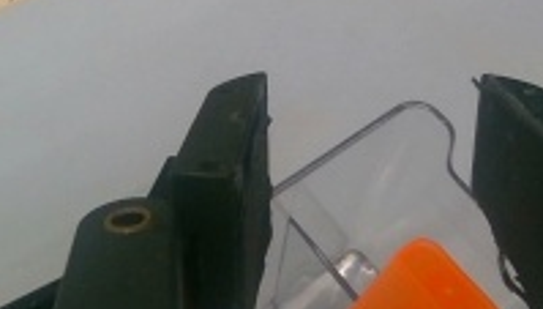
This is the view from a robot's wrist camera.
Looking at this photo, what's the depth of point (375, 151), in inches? I'd estimate 6.3 inches.
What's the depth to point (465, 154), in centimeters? Around 26.8 centimeters.
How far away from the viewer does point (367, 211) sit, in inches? It's roughly 7.0 inches from the lens.
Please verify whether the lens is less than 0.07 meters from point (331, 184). Nope.
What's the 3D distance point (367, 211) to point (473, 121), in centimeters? Around 12.5 centimeters.
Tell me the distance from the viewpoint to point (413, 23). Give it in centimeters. Approximately 30.8 centimeters.
